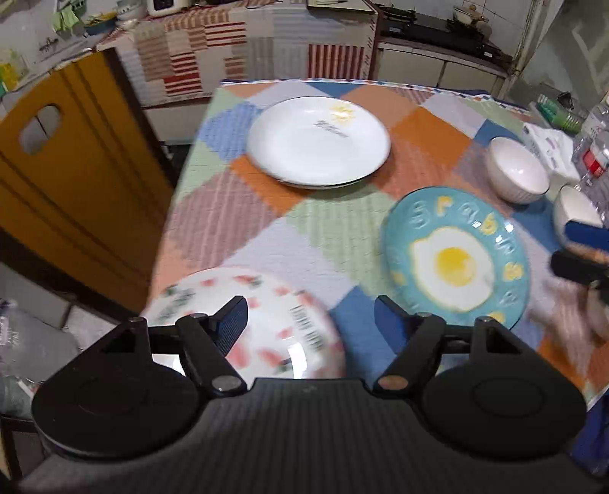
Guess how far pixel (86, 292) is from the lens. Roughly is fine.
348 mm.

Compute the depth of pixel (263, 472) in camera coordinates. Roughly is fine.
35 mm.

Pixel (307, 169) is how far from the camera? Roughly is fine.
376 mm.

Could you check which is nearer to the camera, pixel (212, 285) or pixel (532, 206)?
Pixel (212, 285).

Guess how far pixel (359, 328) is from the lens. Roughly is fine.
275 mm.

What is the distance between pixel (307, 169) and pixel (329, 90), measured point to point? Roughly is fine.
237 mm.

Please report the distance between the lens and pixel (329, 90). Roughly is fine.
505 mm.

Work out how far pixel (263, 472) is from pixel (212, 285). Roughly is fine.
248 mm.

